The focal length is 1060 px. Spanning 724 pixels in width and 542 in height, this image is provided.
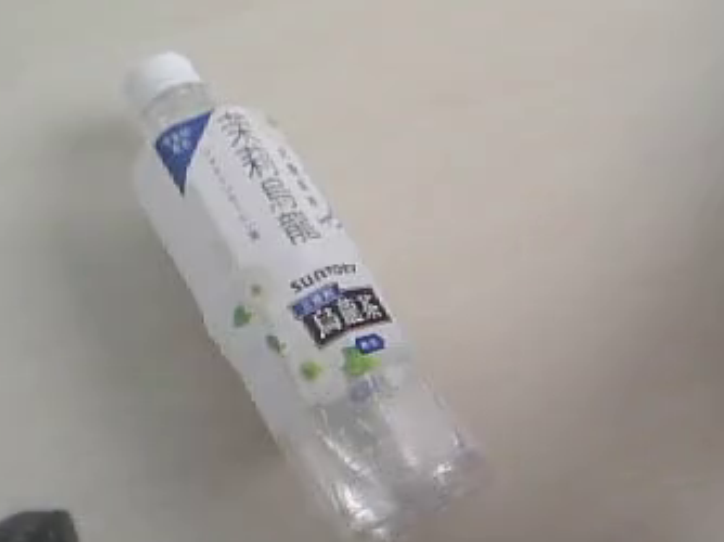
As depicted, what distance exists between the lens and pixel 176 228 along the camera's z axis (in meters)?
0.400

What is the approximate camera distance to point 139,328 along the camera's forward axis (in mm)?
436

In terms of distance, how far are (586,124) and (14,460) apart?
0.905ft

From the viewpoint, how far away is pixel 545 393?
0.430 metres

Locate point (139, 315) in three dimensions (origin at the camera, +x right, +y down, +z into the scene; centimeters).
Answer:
(-8.9, 1.8, 43.8)

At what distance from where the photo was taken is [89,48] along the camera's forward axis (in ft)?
1.574

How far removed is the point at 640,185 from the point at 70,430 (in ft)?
0.848

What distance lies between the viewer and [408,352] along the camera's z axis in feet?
1.254

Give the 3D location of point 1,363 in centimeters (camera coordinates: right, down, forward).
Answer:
(-14.0, 3.6, 43.0)

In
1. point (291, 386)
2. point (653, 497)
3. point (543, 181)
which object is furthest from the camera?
point (543, 181)

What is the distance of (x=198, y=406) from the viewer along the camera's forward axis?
1.396ft

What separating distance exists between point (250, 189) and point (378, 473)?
11.3 cm

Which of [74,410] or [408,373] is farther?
[74,410]

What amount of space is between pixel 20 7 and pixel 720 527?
36.9 centimetres

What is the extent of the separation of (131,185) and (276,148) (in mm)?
81

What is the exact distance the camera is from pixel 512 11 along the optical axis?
1.619ft

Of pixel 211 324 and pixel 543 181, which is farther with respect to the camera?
pixel 543 181

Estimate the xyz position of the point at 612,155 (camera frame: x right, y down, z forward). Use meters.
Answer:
(0.111, -0.052, 0.469)

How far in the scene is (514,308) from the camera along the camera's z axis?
443 millimetres

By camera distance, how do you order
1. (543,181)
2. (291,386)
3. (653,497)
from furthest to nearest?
(543,181)
(653,497)
(291,386)

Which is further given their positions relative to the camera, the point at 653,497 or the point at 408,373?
the point at 653,497

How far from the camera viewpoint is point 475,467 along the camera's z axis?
1.190 ft

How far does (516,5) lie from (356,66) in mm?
82
